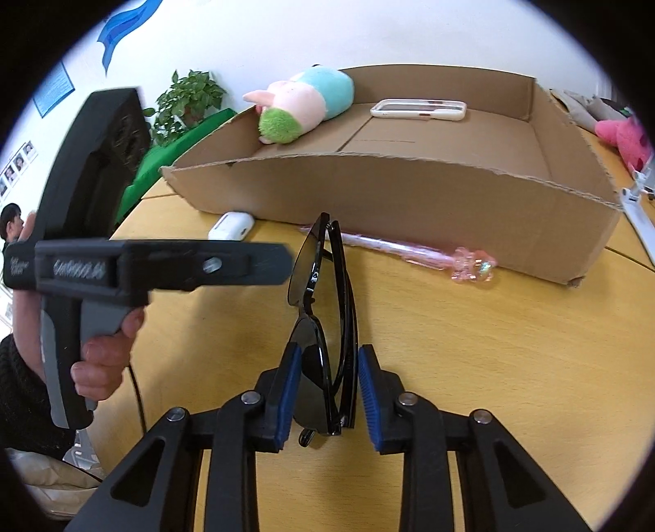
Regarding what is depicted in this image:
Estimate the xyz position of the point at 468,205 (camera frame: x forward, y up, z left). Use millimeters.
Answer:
(119, 44, -76)

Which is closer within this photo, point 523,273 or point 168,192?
point 523,273

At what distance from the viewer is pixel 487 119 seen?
0.26 metres

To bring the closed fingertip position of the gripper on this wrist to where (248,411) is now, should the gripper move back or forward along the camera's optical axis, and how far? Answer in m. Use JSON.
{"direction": "back", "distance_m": 0.059}

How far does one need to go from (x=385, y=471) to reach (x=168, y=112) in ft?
4.76

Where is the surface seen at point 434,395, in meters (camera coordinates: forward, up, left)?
(0.122, -0.061, -0.057)

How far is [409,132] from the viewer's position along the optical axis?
0.28 m

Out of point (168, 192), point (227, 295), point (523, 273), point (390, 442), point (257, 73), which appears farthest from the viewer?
point (257, 73)

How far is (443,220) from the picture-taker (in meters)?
0.14

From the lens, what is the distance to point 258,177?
7.08 inches

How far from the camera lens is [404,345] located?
0.14m

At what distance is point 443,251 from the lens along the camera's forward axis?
0.528 ft

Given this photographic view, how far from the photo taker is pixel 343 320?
143mm

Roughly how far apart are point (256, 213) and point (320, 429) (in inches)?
7.99

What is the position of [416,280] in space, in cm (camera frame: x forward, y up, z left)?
(16.5, 0.3, -5.8)

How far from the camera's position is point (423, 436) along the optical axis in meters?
0.06

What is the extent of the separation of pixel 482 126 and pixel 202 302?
0.41 metres

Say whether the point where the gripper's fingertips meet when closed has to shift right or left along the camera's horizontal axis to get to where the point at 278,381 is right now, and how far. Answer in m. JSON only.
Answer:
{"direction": "left", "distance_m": 0.020}

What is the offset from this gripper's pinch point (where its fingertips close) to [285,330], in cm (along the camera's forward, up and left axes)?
(4.3, 0.5, 3.3)

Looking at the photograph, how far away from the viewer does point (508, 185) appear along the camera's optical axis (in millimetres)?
93

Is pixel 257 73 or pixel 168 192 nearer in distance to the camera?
pixel 168 192

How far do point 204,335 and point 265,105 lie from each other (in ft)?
1.03

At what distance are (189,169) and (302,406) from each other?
23.5 cm

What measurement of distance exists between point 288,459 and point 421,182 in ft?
0.57

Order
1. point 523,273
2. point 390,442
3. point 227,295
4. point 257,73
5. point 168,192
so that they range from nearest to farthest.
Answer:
point 390,442 → point 523,273 → point 227,295 → point 168,192 → point 257,73

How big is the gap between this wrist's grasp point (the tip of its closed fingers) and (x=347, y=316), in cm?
2.5

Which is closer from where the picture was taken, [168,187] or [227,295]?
[227,295]
